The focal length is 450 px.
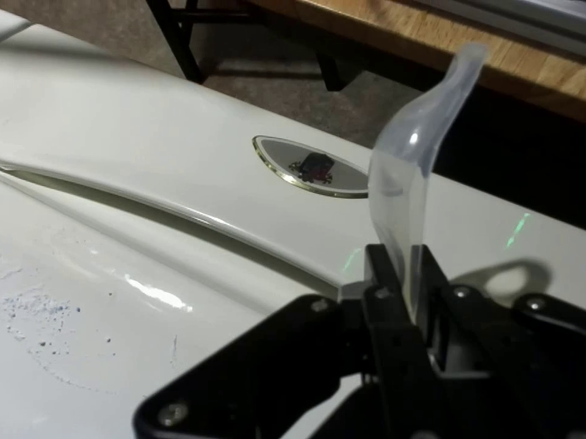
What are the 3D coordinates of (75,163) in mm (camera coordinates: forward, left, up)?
(281, 132, 34)

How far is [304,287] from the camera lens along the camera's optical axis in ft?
0.822

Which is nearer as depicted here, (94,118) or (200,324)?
(200,324)

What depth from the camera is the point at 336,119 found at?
124.0 centimetres

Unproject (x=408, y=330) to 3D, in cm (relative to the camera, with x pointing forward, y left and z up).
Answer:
(10.2, -2.7, -2.6)

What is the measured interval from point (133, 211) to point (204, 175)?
49mm

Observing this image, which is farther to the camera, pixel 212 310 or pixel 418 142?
pixel 212 310

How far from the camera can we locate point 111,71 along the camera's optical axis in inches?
13.61

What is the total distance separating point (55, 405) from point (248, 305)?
10.2 cm

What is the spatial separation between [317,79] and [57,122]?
41.73 inches

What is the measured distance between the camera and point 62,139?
295 millimetres

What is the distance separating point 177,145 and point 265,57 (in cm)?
112.5

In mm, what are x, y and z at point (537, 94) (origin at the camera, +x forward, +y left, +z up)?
(348, -196, 100)

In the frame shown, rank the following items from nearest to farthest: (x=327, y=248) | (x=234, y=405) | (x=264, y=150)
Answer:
(x=234, y=405) < (x=327, y=248) < (x=264, y=150)

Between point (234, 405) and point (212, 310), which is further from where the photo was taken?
point (212, 310)

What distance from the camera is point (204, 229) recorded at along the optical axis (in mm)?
269

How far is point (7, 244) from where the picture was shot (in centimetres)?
25.2

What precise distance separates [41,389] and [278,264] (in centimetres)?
13.2

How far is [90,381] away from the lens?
8.72 inches

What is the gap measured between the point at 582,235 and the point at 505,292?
0.073 m

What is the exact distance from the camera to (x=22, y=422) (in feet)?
0.734

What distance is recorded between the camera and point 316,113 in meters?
1.256

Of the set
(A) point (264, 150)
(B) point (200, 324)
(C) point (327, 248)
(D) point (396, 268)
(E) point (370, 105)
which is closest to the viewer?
(D) point (396, 268)
